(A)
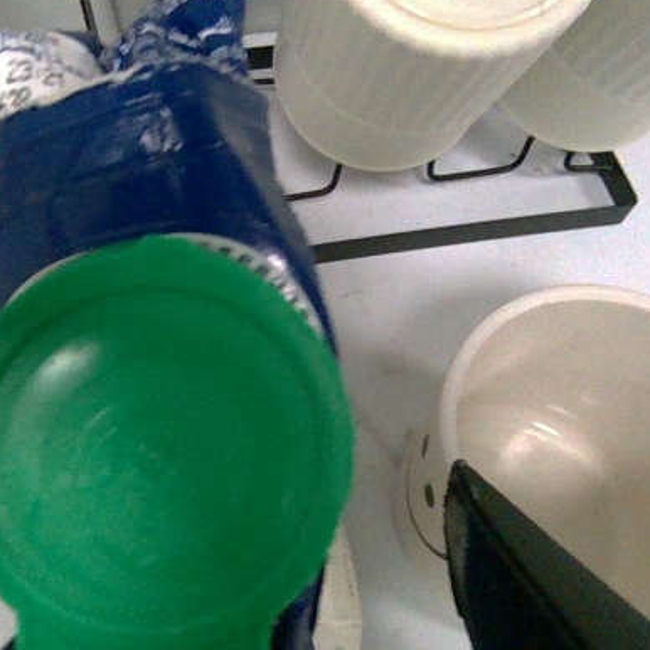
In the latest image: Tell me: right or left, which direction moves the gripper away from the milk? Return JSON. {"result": "right"}
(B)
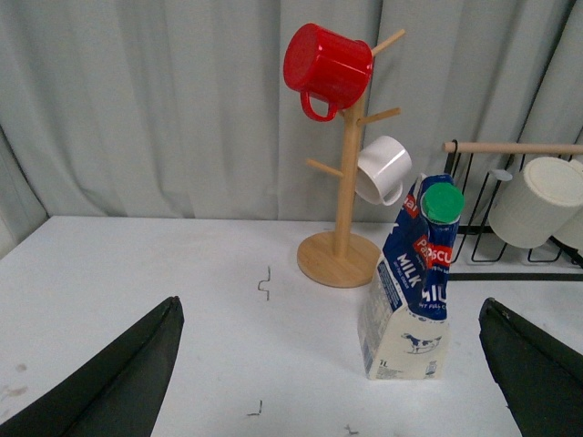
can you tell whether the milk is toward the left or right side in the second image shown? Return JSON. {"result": "right"}
